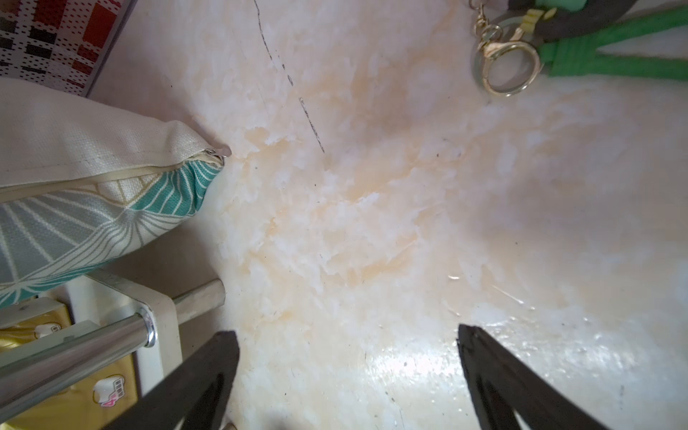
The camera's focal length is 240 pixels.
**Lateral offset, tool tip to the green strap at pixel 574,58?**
Right by 9.6 cm.

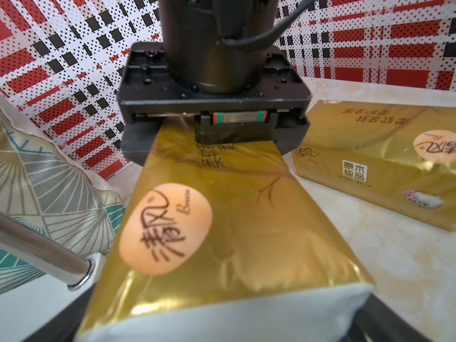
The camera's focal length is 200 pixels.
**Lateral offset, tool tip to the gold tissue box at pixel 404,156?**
Right by 15.3 cm.

